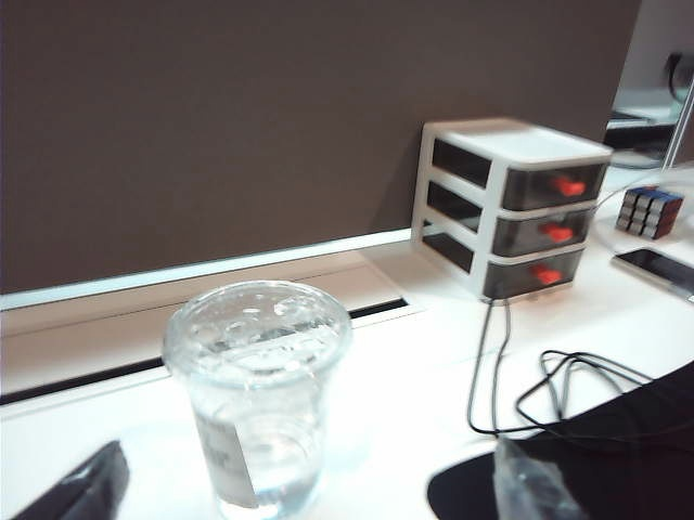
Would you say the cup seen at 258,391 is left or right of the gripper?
Left.
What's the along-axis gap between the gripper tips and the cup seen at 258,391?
102 millimeters.
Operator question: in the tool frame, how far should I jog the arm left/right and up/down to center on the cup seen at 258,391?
Left by 36 millimeters, then down by 81 millimeters.
